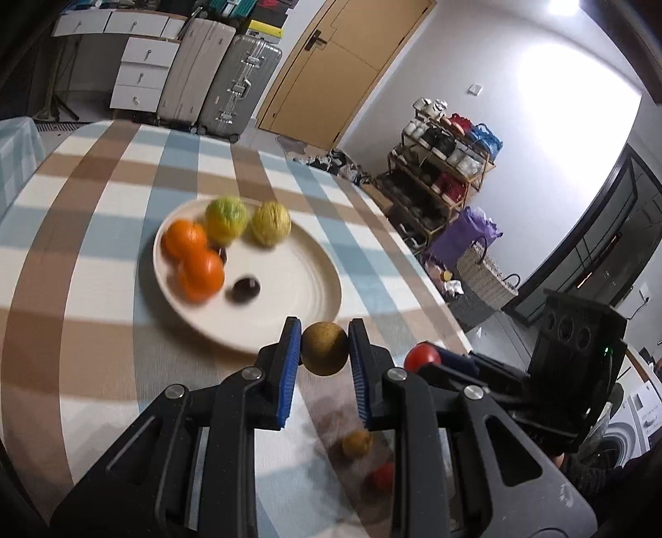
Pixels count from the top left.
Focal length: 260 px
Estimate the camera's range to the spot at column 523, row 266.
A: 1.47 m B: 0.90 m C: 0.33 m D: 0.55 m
A
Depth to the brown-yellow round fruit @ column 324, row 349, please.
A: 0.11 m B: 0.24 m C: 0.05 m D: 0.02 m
A
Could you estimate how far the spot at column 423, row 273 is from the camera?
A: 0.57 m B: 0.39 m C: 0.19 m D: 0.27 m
A
